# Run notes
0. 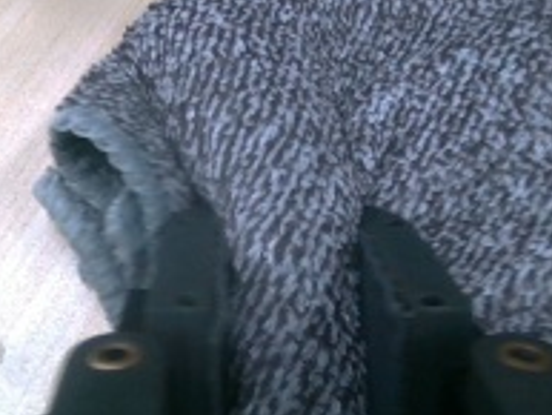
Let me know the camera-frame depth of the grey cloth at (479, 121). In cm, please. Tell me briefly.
It's 10.1 cm away.
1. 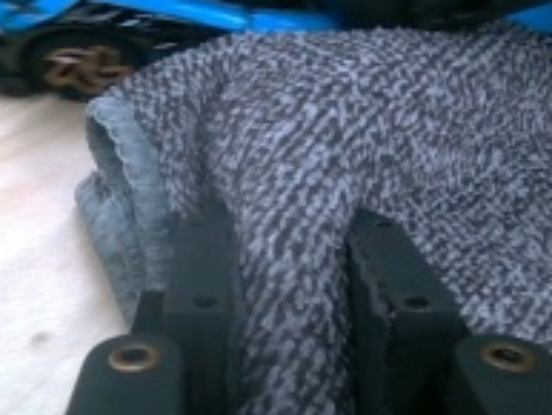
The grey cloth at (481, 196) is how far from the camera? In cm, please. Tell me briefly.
Close to 9.9 cm.
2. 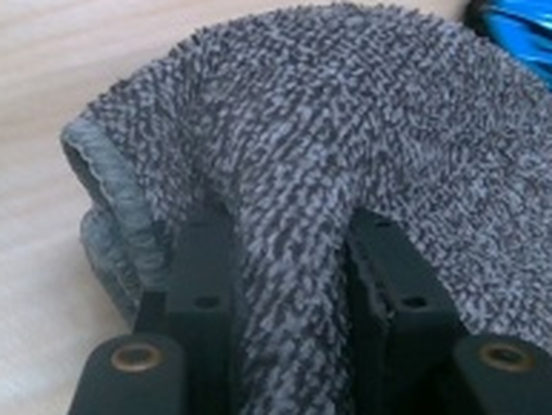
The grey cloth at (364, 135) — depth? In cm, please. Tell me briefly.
8.9 cm, roughly.
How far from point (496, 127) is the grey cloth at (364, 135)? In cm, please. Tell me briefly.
2.6 cm
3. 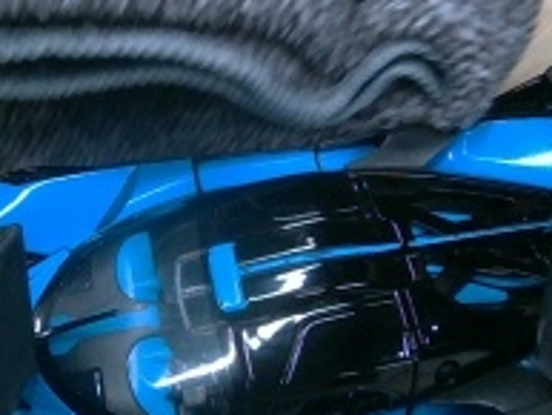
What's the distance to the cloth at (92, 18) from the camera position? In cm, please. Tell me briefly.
Approximately 9.7 cm.
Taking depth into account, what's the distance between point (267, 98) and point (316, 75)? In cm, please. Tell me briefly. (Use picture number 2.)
About 0.8 cm, straight-line.
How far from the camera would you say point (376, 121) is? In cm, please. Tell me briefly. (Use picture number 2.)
Depth: 9.0 cm.
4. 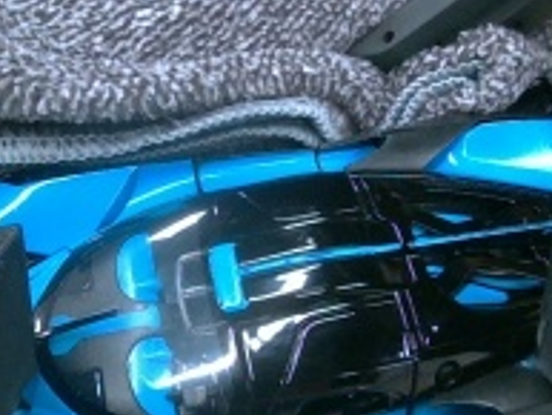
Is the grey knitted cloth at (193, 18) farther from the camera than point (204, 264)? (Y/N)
Y
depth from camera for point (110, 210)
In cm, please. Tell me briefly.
11.1 cm or so.
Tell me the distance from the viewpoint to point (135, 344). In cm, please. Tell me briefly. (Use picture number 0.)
I'd say 6.7 cm.
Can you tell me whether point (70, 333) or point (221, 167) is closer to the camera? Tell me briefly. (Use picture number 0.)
Looks like point (221, 167).
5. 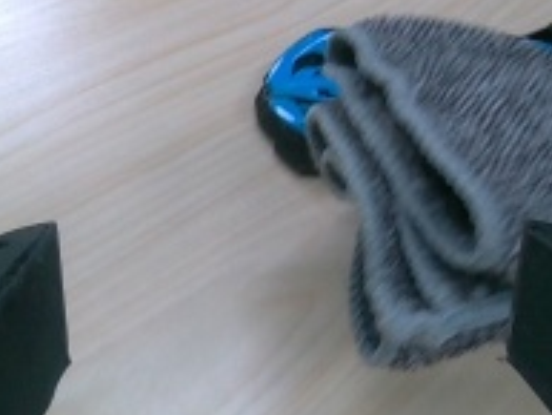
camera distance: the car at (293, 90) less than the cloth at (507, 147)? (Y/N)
N
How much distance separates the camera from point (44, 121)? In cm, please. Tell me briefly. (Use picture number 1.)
12.6 cm.
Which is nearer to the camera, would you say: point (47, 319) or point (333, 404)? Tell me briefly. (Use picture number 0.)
The closer one is point (333, 404).
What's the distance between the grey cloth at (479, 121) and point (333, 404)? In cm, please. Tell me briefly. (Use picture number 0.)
I'd say 5.1 cm.
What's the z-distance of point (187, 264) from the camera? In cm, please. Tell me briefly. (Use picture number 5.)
I'd say 22.2 cm.
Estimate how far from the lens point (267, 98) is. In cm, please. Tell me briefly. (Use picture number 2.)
8.8 cm or so.
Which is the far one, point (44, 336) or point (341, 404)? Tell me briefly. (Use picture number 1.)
Point (44, 336) is the farther one.
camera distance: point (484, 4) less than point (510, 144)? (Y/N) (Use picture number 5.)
N
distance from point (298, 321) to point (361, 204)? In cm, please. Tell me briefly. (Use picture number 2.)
The distance is about 2.1 cm.
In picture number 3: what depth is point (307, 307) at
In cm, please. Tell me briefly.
It's about 9.4 cm away.
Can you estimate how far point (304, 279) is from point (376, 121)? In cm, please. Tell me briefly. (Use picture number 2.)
Close to 2.7 cm.
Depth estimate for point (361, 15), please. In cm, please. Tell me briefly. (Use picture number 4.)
Approximately 13.7 cm.
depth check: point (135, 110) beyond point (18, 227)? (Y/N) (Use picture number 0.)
N
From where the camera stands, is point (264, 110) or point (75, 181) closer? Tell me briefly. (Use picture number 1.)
Point (264, 110) is closest.
